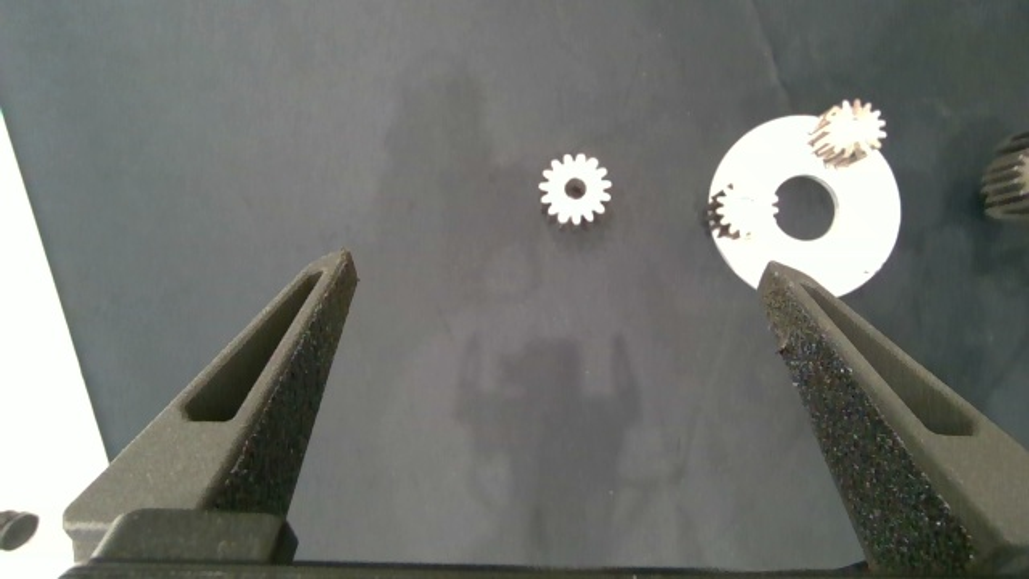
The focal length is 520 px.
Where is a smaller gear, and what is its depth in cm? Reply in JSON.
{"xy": [573, 187], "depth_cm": 39.3}
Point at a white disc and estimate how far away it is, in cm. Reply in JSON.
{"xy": [769, 158], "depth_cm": 39.5}
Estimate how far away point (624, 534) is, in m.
0.38
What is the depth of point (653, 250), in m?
0.40
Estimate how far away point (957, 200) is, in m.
0.40
